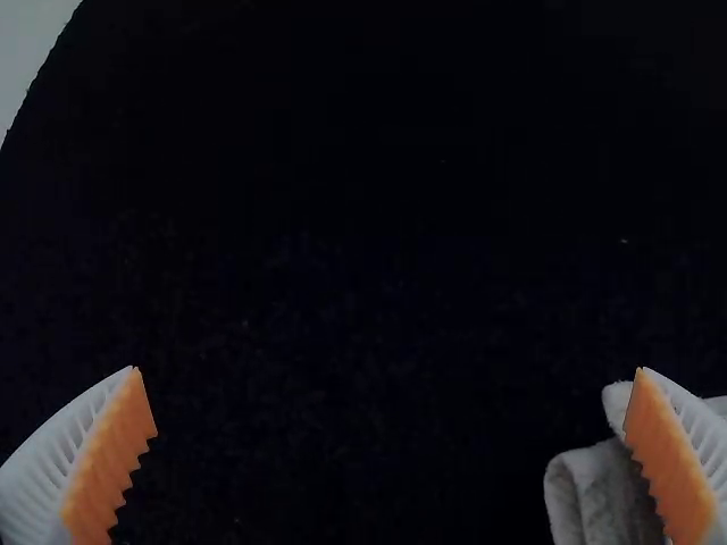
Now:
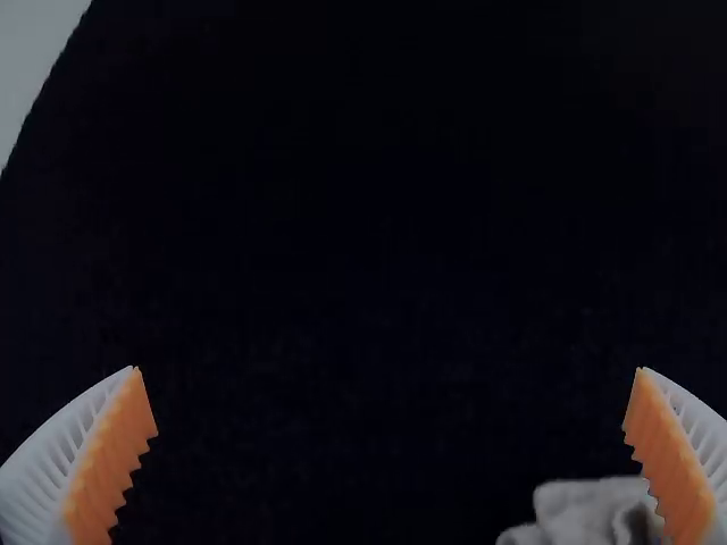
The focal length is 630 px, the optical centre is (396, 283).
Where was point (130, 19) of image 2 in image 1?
out of view
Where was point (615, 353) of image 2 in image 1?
[655, 286]
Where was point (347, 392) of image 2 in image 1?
[375, 326]
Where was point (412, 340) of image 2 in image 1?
[443, 270]
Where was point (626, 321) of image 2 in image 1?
[664, 254]
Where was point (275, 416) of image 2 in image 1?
[297, 353]
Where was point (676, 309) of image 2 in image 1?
[713, 243]
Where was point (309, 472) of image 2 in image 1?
[335, 414]
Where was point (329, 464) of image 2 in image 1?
[358, 405]
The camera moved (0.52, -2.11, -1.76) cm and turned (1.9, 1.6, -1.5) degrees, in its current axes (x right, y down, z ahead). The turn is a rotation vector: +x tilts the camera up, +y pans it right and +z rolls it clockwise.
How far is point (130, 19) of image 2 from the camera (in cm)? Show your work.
In image 1: out of view, so can't triangulate
Depth by eye ≈ 37.7 cm
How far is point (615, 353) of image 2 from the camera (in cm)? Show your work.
In image 1: (655, 286)
Lens distortion: too large to triangulate
Depth by eye ≈ 29.1 cm
